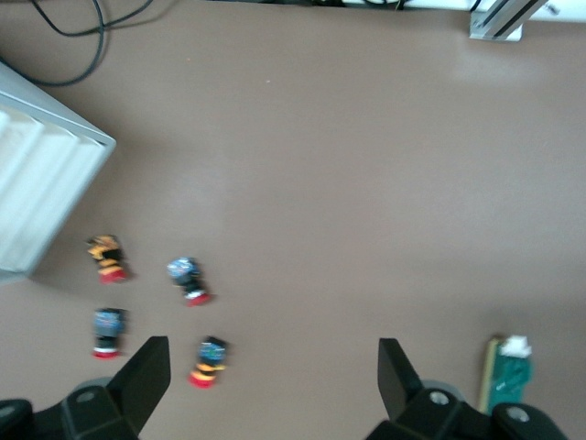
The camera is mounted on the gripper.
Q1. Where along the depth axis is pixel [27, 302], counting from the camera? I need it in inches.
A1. 23.9 inches.

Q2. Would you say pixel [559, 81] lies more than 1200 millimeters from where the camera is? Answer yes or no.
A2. No.

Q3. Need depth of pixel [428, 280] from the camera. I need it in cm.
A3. 58.5 centimeters.

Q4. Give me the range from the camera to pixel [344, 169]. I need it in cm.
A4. 58.5 centimeters.

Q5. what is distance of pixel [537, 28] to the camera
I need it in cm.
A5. 57.1 centimeters.

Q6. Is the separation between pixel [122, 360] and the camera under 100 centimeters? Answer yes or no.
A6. Yes.

